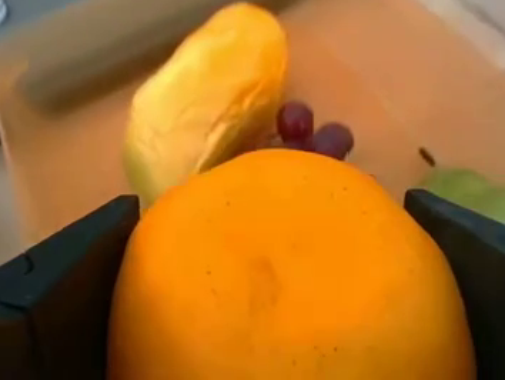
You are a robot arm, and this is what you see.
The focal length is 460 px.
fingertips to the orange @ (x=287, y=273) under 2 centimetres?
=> nope
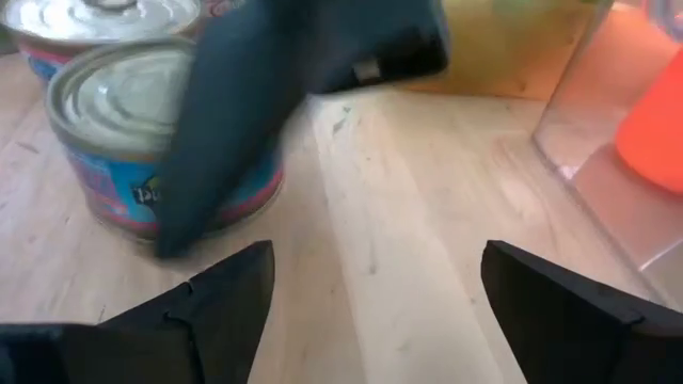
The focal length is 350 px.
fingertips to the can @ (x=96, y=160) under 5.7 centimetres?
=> nope
